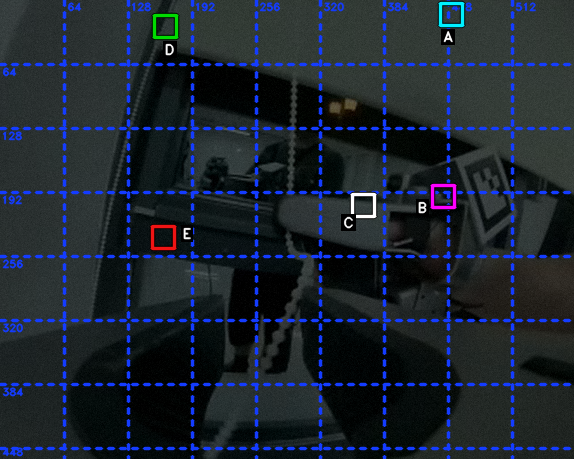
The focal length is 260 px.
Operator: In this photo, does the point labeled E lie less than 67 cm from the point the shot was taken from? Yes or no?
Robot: yes
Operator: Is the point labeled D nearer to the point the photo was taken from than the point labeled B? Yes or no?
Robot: no
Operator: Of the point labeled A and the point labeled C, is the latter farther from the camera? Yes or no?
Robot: no
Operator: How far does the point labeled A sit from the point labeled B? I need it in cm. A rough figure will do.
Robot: Looks like 50 cm.
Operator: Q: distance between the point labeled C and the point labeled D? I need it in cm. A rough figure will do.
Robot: 35 cm
